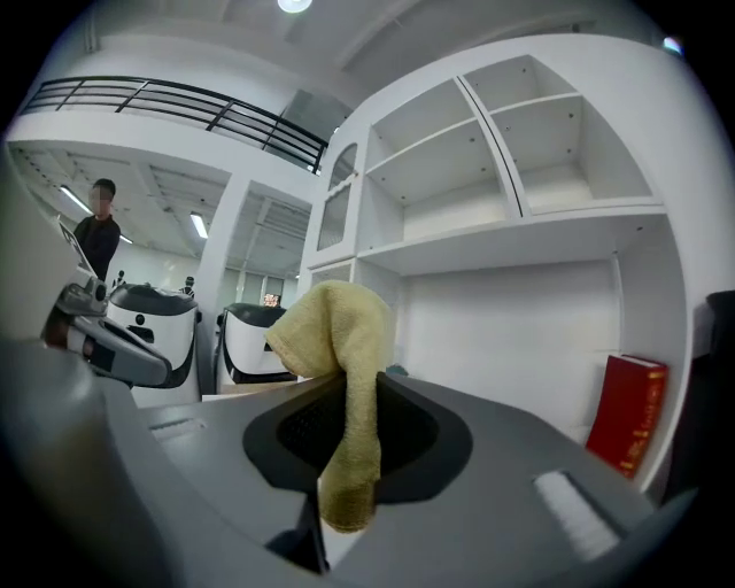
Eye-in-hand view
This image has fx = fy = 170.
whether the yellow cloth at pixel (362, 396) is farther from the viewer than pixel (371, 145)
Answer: no
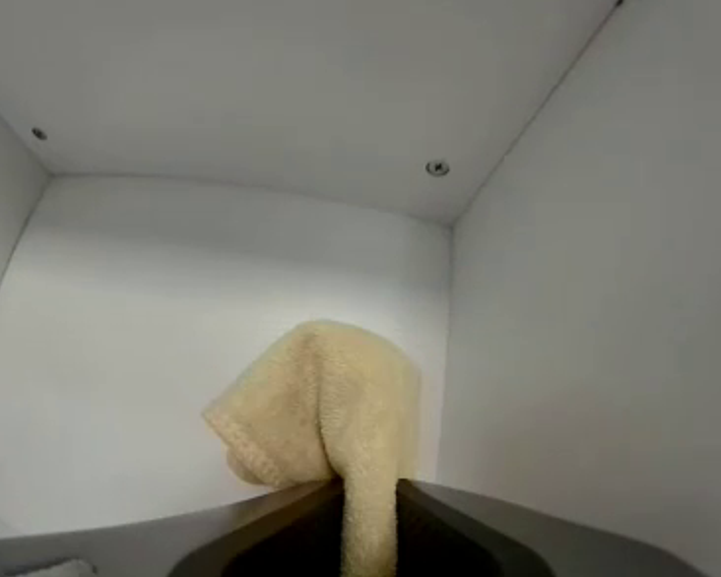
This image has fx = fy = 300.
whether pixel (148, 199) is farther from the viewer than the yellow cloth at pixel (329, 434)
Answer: yes
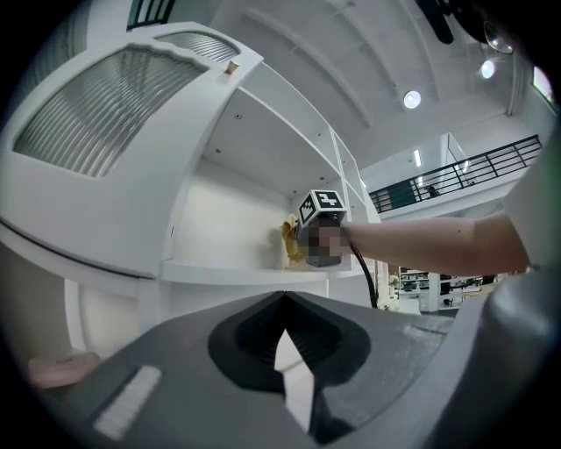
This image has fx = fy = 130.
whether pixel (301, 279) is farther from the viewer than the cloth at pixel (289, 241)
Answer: no
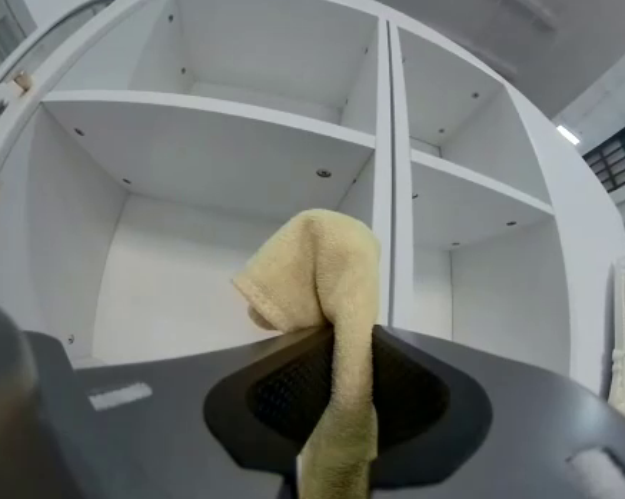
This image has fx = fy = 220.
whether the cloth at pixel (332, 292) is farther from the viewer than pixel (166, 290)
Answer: no
